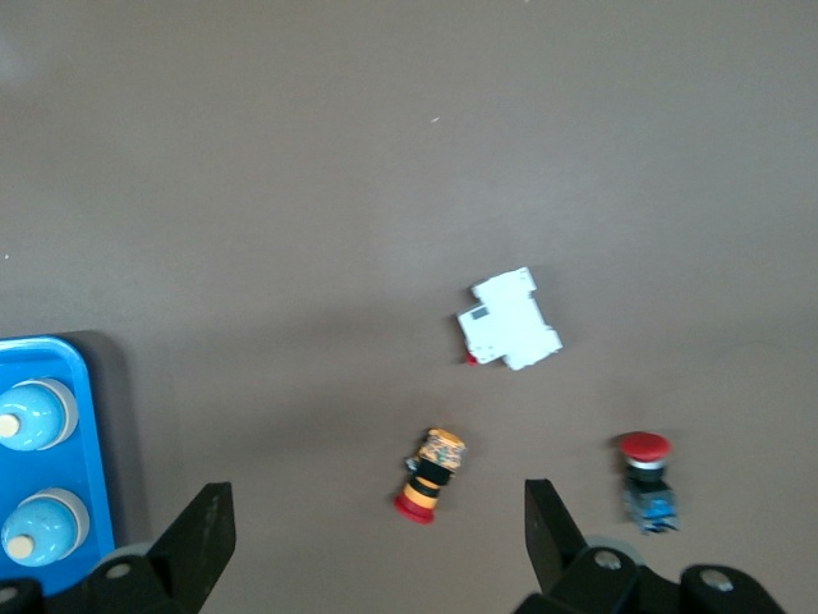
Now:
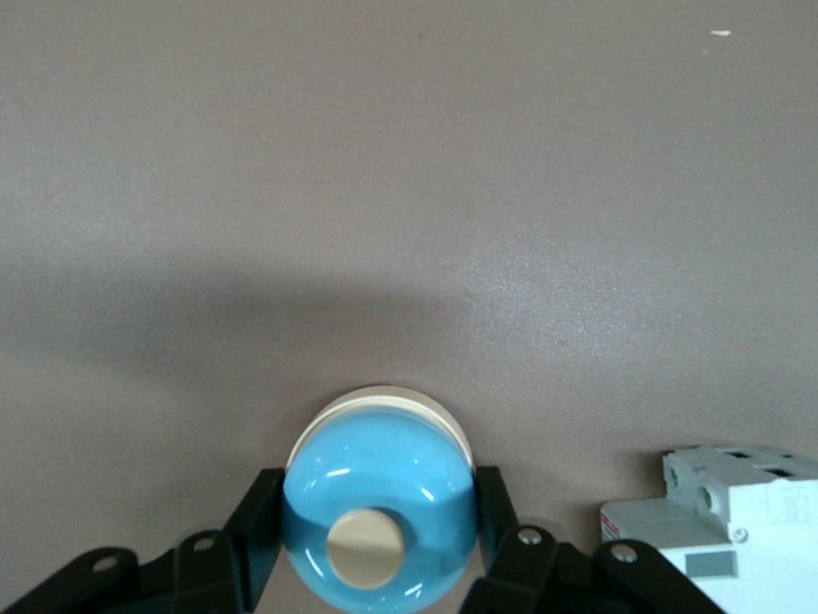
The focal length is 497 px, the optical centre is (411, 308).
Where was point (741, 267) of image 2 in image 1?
[475, 204]
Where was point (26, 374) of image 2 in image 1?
[235, 343]
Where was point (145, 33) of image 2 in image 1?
[225, 206]
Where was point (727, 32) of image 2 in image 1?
[436, 117]
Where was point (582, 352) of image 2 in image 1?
[427, 259]
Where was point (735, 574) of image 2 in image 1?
[488, 314]
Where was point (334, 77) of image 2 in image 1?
[298, 195]
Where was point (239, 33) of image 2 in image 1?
[258, 192]
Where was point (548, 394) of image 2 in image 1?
[421, 280]
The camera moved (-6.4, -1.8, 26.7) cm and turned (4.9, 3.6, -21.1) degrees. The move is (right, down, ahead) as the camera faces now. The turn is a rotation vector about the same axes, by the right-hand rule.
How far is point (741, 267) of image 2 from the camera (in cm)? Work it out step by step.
In image 1: (475, 204)
Lens distortion: small
Corrected for the turn = (475, 204) rotated by (-4.9, -3.6, 21.1) degrees = (468, 271)
Shift in x = 468 - 741 = -273 px
Pixels from centre = 468 - 411 = 57 px
Depth = (focal length × move right - pixels from centre × move ahead) / shift = (497 × (-6.4) - 57 × 26.7) / (-273) = (-3180.8 - 1521.9) / (-273) = -4702.7 / (-273) = 17.2 cm
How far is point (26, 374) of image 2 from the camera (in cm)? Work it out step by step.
In image 1: (235, 343)
Lens distortion: small
Corrected for the turn = (235, 343) rotated by (-4.9, -3.6, 21.1) degrees = (190, 313)
Shift in x = 190 - 26 = 164 px
Pixels from centre = 190 - 411 = -221 px
Depth = (focal length × move right - pixels from centre × move ahead) / shift = (497 × (-6.4) - (-221) × 26.7) / 164 = (-3180.8 - (-5900.7)) / 164 = 2719.9 / 164 = 16.6 cm
